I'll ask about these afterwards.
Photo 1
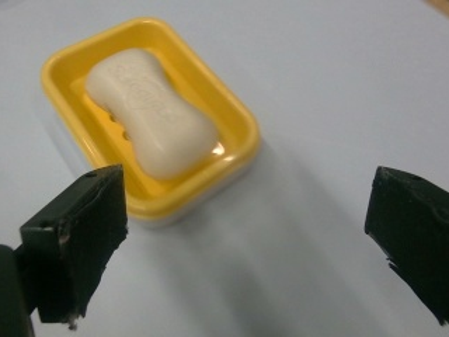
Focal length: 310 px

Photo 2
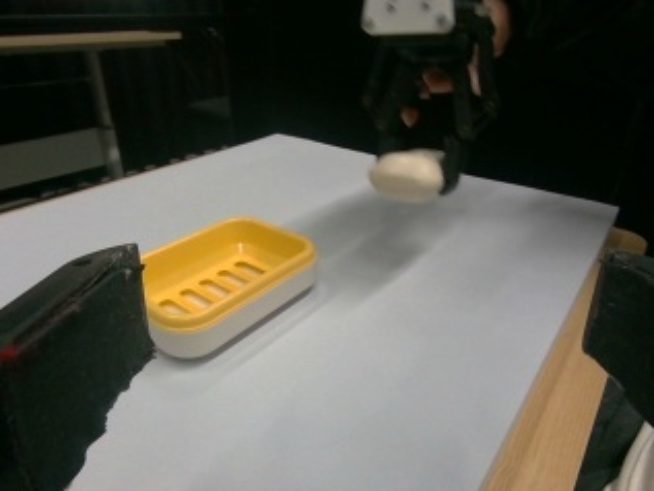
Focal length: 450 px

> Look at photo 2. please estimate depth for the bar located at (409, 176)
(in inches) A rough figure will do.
12 in or so.
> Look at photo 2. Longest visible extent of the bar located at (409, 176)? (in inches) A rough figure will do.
close to 2 in
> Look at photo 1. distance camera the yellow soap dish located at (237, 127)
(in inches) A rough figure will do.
Estimated at 7 in.
